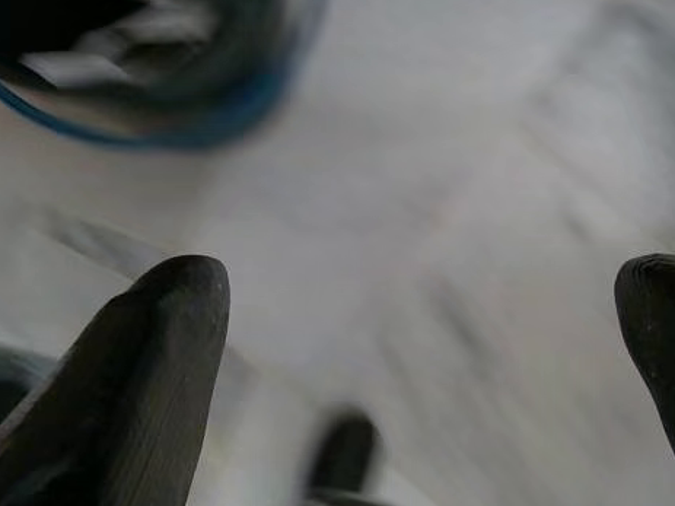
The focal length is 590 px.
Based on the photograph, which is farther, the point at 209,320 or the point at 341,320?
the point at 341,320

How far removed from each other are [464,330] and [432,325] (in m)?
0.037

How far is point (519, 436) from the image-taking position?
0.669m

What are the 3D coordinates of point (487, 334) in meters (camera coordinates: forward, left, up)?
(0.678, -0.169, -0.092)

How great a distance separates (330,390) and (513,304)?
0.758 feet

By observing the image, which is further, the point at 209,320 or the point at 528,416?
the point at 528,416

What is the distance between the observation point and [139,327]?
0.070m

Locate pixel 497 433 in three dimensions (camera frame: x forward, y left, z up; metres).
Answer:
(0.670, -0.178, -0.201)

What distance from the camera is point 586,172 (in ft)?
2.283

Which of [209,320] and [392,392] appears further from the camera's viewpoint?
[392,392]

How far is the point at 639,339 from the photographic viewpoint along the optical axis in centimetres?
9.7

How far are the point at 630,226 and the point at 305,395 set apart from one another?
0.424m

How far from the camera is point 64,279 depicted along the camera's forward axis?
707 mm

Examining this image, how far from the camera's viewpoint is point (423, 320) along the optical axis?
2.233ft

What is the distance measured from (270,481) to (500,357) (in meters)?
0.292

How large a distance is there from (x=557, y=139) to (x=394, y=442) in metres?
0.402

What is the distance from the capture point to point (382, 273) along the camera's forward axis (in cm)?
68.5

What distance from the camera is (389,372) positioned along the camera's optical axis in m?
0.676

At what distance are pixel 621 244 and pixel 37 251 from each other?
0.702 m

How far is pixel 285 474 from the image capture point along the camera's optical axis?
26.13 inches

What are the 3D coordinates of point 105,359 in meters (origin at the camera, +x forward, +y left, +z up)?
(0.065, 0.026, -0.012)
